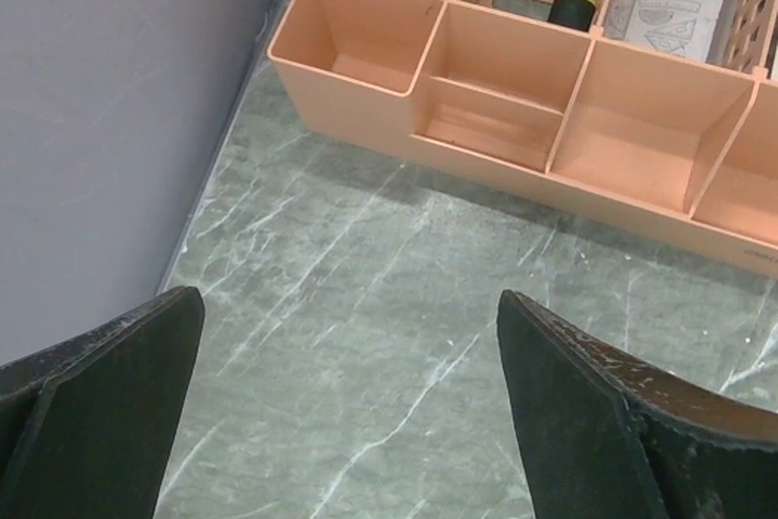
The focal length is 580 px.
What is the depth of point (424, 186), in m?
0.376
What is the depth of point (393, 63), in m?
0.389
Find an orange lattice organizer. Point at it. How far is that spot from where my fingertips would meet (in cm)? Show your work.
Where the fingertips would meet: at (375, 307), depth: about 14.9 cm
Orange lattice organizer: at (369, 51), depth: about 38.9 cm
Forward = object depth - fingertip depth = 38.9 - 14.9 = 24.0 cm
Right of the fingertips: about -0.2 cm
Down from the fingertips: about -14.1 cm
Total distance = sqrt(forward^2 + right^2 + down^2) = sqrt(24.0^2 + (-0.2)^2 + (-14.1)^2) = 27.8 cm
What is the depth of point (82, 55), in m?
0.285
